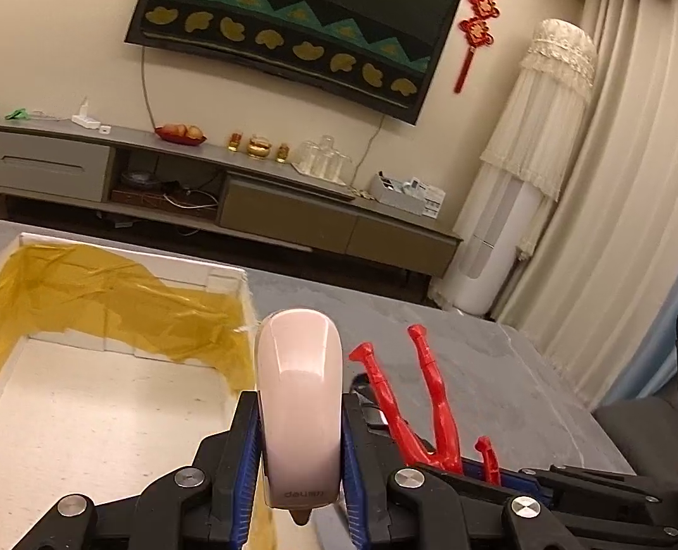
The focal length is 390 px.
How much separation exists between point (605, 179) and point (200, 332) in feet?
6.788

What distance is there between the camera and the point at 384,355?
555 mm

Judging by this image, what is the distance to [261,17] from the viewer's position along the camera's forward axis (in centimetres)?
139.3

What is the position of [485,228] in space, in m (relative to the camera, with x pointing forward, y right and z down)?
(1.919, 0.762, -0.248)

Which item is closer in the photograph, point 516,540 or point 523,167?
point 516,540

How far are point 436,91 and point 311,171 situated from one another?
84.8 centimetres

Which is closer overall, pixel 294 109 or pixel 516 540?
pixel 516 540

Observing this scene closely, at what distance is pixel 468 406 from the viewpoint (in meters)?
0.513

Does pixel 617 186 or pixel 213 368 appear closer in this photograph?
pixel 213 368

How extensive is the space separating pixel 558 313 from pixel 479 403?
1618mm

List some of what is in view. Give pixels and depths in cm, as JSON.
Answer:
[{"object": "white box", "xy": [229, 279], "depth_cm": 34.8}]

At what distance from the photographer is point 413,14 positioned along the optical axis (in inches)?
61.22

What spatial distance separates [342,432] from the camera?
101 millimetres

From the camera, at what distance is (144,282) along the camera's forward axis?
1.062ft

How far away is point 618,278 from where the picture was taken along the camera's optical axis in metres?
1.527

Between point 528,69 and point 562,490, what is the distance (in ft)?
7.033

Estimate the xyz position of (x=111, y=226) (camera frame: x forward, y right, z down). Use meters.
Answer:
(1.550, -1.030, -0.241)

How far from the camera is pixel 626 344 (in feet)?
4.675
